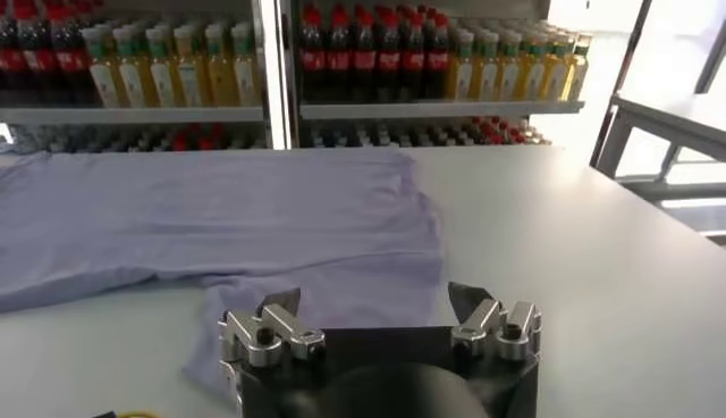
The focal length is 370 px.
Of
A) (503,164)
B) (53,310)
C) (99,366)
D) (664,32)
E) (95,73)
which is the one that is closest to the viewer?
(99,366)

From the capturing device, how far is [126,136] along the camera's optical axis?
3.999ft

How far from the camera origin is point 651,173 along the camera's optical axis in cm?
217.6

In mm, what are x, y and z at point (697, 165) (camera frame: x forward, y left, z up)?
(2181, -1957, 268)

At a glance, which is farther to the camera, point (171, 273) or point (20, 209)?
point (20, 209)

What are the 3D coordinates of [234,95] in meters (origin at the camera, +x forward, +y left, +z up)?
(1.052, 0.377, 0.325)

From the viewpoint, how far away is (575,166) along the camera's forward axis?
0.563 metres

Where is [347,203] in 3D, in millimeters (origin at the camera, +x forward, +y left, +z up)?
(442, 23, 8)

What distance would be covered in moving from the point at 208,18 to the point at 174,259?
1110 millimetres

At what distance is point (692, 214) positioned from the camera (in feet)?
6.854

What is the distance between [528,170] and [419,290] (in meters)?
0.326

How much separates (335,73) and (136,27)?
54.4 cm

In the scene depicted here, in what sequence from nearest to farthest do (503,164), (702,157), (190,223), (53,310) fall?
(53,310) → (190,223) → (503,164) → (702,157)

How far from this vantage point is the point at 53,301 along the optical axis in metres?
0.288

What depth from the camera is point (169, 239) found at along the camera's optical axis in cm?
36.7

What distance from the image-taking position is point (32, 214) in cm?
39.8

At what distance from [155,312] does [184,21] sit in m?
1.150

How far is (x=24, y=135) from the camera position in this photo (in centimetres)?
114.2

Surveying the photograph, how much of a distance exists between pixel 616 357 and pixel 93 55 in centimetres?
123.6

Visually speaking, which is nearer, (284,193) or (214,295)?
(214,295)

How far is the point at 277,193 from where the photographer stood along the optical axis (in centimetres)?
45.6

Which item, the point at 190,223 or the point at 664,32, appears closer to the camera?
the point at 190,223

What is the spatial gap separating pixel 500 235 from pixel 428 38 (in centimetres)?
83.4
